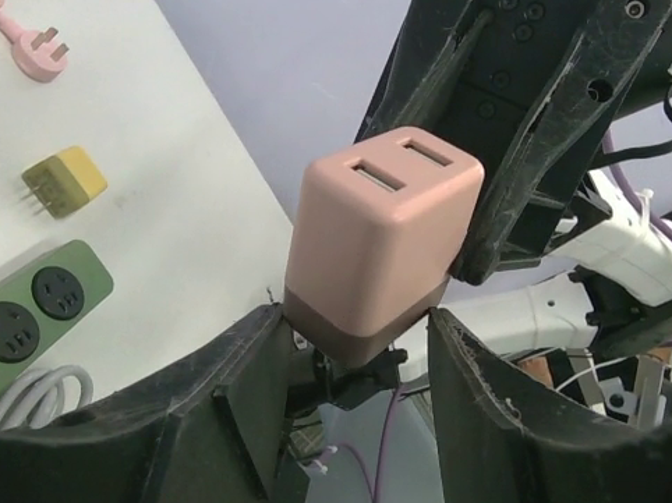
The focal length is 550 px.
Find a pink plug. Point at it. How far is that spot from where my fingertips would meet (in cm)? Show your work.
Where the fingertips would meet: at (355, 312), depth ≈ 15.0 cm
Pink plug: at (381, 241), depth ≈ 10.4 cm
Forward = object depth - fingertip depth = 10.4 - 15.0 = -4.6 cm
Right of the fingertips ≈ 0.6 cm
Down from the fingertips ≈ -1.8 cm
Distance = √(forward² + right² + down²) = √((-4.6)² + 0.6² + (-1.8)²) = 5.0 cm
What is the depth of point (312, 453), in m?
0.60
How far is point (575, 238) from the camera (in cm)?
36.5
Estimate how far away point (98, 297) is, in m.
0.38
